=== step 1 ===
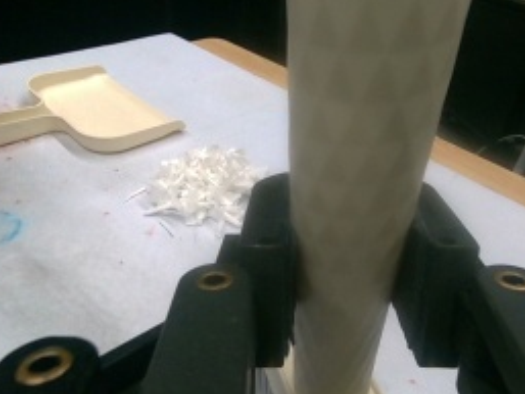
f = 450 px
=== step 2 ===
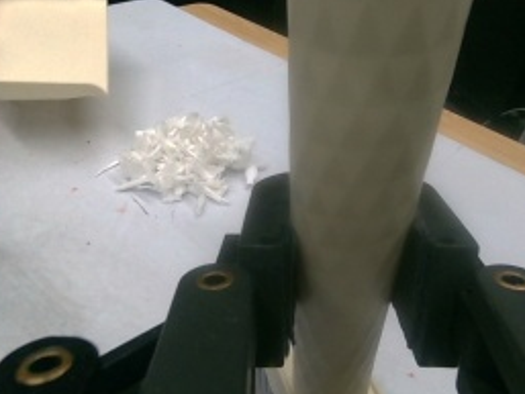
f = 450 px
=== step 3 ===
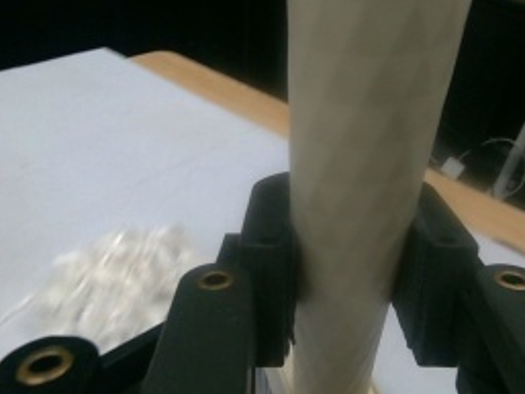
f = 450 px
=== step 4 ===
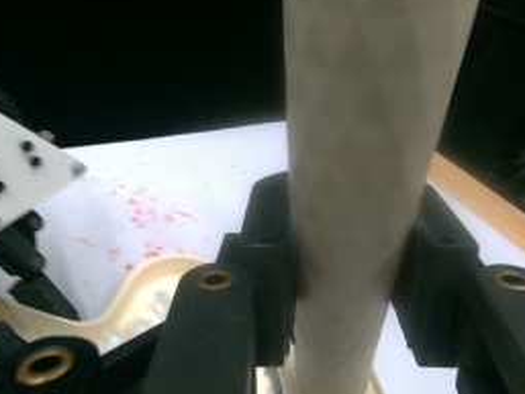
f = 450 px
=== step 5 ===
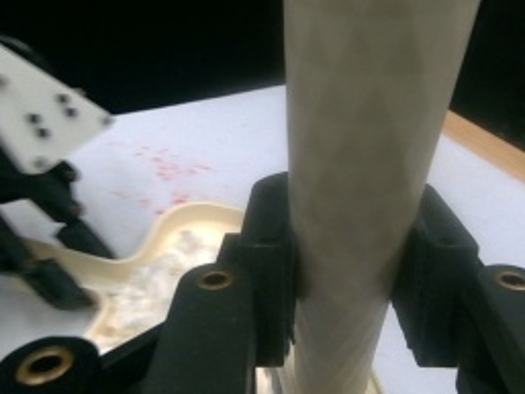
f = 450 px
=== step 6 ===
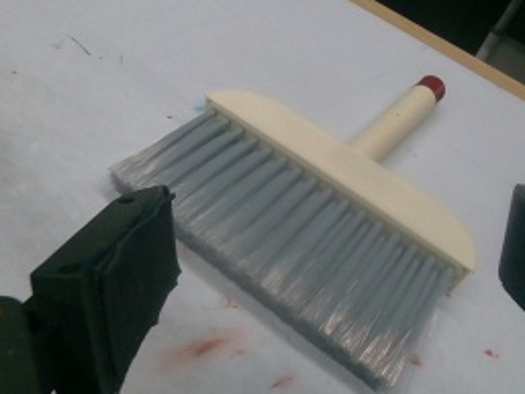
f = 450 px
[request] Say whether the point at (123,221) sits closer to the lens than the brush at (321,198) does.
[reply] yes
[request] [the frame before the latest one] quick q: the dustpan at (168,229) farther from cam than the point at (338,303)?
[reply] yes
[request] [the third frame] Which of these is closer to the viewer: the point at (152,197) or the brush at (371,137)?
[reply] Comparing how far the point at (152,197) and the brush at (371,137) are from the camera, the nearer is the brush at (371,137).
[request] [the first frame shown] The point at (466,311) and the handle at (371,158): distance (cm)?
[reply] Measured in 3D, the distance from the point at (466,311) to the handle at (371,158) is 3.2 centimeters.
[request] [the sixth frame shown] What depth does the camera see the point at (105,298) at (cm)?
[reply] Looking through the camera, the point at (105,298) is about 7.0 centimeters away.
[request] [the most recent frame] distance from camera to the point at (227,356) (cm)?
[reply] Relative to the camera, the point at (227,356) sits at a depth of 16.5 centimeters.
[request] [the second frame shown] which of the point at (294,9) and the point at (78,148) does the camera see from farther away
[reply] Comparing how far the point at (294,9) and the point at (78,148) are from the camera, the farther is the point at (78,148).
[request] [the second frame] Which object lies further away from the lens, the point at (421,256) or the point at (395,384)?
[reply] Between the point at (421,256) and the point at (395,384), the more distant from the lens is the point at (395,384).
